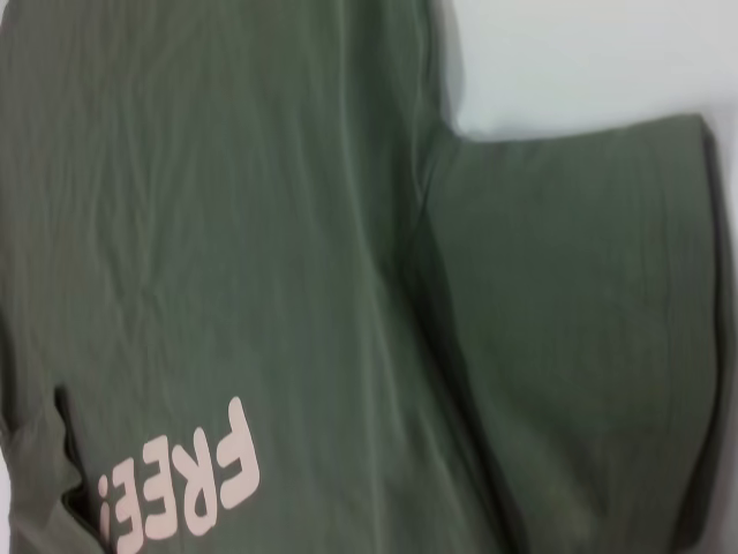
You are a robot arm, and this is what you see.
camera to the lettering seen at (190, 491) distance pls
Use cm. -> 36.4 centimetres
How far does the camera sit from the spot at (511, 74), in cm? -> 23.9 centimetres
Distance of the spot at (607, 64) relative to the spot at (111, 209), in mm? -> 353 millimetres
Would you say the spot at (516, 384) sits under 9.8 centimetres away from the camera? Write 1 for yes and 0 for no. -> 0
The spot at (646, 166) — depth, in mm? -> 201 millimetres
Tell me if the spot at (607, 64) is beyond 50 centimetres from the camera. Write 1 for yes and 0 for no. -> 0
